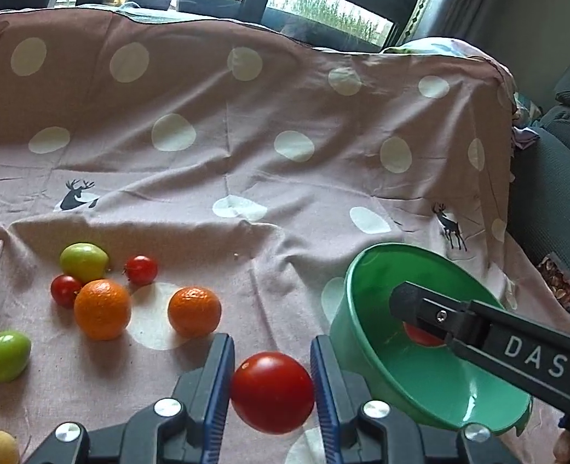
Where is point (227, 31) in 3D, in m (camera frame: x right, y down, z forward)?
(-0.099, -0.359, 0.518)

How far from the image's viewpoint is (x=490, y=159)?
612 mm

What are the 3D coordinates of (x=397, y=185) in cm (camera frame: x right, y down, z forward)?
(20.2, -8.6, 58.0)

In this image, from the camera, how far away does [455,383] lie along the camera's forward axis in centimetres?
28.5

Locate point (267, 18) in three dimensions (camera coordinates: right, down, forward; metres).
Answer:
(-0.061, -0.822, 1.107)

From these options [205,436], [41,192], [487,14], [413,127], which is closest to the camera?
[205,436]

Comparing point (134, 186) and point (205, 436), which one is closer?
point (205, 436)

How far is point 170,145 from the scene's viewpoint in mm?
450

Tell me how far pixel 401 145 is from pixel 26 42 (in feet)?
2.30

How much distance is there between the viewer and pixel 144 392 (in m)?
0.21

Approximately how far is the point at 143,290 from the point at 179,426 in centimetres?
23.0

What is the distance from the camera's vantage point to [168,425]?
0.225ft

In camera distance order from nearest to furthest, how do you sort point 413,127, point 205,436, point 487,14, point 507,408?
point 205,436 < point 507,408 < point 413,127 < point 487,14

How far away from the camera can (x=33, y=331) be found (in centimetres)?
20.4

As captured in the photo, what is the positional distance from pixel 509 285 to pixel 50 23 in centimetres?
91.6

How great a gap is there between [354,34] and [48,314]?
1.50m

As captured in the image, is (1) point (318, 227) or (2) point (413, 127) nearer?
(1) point (318, 227)

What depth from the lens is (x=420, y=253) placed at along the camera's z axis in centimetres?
32.8

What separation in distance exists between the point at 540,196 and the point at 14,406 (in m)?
0.96

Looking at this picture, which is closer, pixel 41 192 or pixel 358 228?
pixel 41 192

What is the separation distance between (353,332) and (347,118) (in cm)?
47.9

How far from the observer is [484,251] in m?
0.57

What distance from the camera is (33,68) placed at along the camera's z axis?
38.6 centimetres
